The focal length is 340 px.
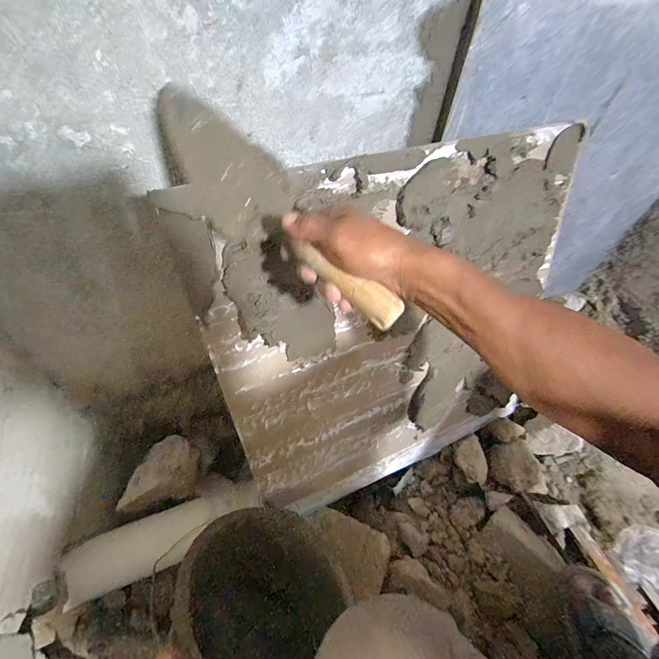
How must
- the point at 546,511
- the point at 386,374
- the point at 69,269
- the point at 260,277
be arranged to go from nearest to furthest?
the point at 260,277
the point at 69,269
the point at 386,374
the point at 546,511

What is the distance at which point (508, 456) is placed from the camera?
72.7cm

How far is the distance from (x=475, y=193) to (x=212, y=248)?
354 mm

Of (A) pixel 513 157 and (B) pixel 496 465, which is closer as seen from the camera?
(A) pixel 513 157

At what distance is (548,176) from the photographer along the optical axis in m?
0.500

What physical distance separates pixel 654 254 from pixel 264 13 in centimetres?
93.0

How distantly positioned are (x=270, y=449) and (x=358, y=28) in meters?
0.544

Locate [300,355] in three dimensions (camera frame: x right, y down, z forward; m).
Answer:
(-0.041, 0.036, 0.477)

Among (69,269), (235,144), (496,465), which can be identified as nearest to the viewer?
(235,144)

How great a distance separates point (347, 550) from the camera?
596 mm

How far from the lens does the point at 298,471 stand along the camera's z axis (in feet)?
1.915

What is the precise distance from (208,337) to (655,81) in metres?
0.696

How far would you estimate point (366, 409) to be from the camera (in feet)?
1.936

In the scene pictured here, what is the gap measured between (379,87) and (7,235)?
0.455 metres

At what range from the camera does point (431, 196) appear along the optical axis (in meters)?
0.438

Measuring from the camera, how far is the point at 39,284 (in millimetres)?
436

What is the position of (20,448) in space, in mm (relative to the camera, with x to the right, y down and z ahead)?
(-432, 166, 474)

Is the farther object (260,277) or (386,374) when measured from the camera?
(386,374)

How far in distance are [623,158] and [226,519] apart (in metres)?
0.901

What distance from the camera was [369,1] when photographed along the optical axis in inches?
13.03

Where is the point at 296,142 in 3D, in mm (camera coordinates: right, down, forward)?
(-40, -226, 411)

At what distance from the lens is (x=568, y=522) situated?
2.126ft
